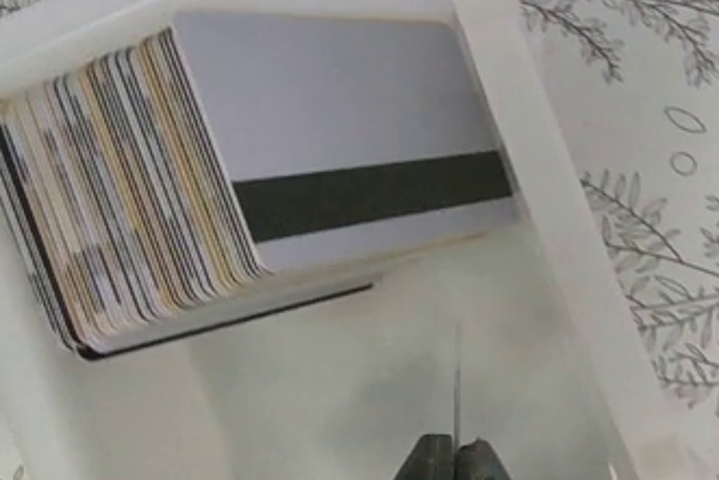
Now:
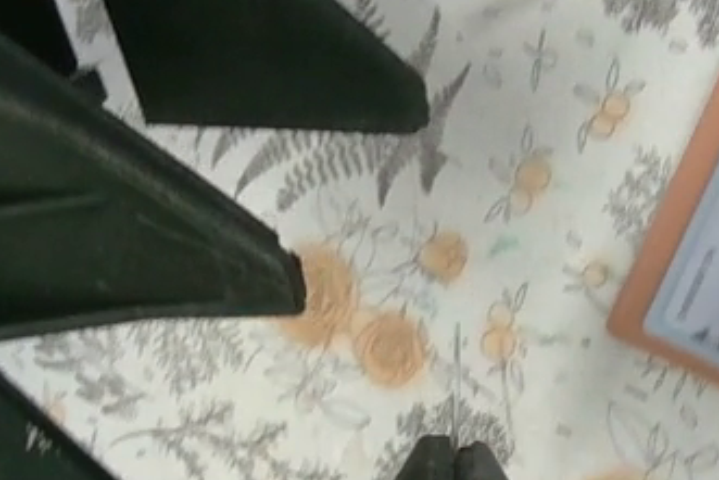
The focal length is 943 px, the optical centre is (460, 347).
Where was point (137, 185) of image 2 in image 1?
moved
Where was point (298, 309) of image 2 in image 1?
moved
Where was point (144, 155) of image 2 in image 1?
moved
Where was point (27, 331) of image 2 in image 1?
moved
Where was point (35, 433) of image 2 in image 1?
out of view
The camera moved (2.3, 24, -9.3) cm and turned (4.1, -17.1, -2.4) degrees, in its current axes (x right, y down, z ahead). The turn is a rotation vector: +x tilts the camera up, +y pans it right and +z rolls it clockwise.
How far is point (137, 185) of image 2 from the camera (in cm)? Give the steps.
In image 1: it moved, so can't triangulate
Estimated depth: about 15.0 cm
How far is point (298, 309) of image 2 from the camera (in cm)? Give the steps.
In image 1: it moved, so can't triangulate
Estimated depth: about 16.1 cm
